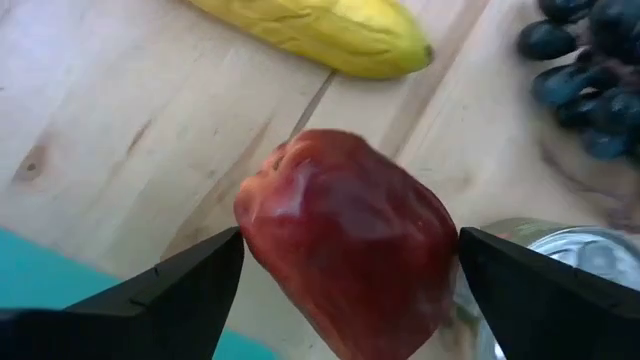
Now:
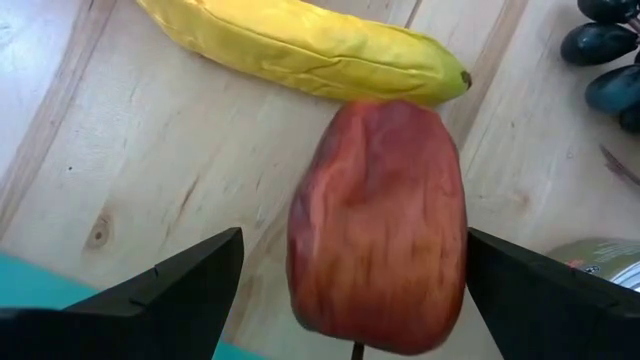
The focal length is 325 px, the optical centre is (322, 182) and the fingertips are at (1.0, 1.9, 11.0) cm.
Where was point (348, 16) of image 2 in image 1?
out of view
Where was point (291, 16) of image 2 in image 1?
out of view
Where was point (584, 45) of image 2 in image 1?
[535, 41]
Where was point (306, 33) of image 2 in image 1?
out of view
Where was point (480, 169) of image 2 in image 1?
[432, 145]
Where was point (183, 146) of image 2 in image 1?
[137, 83]
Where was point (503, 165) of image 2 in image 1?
[452, 144]
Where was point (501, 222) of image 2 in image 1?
[445, 196]
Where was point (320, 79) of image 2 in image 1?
[289, 31]
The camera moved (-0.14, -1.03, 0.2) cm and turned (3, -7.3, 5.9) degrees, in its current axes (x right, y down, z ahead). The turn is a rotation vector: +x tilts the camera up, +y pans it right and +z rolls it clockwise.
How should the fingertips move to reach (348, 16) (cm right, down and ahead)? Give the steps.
Match in image 1: out of view, so can't triangulate
Depth ≈ 11.3 cm
Right of the camera = (x - centre x) · depth / focal length = (348 - 322) · 11.3 / 325 = 0.9 cm
Down from the camera = (y - centre y) · depth / focal length = (16 - 182) · 11.3 / 325 = -5.8 cm
From the fingertips = (right, down, depth) - fingertips = (0.9, -5.8, 11.3) - (1.0, 1.9, 11.0) = (-0.1, -7.7, 0.3) cm
Between the fingers? no
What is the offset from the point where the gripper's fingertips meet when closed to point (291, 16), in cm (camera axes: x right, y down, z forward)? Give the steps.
Match in image 1: out of view, so can't triangulate
Depth ≈ 10.9 cm
Right of the camera = (x - centre x) · depth / focal length = (291 - 322) · 10.9 / 325 = -1.0 cm
Down from the camera = (y - centre y) · depth / focal length = (16 - 182) · 10.9 / 325 = -5.6 cm
From the fingertips = (right, down, depth) - fingertips = (-1.0, -5.6, 10.9) - (1.0, 1.9, 11.0) = (-2.0, -7.5, -0.1) cm
Between the fingers? no
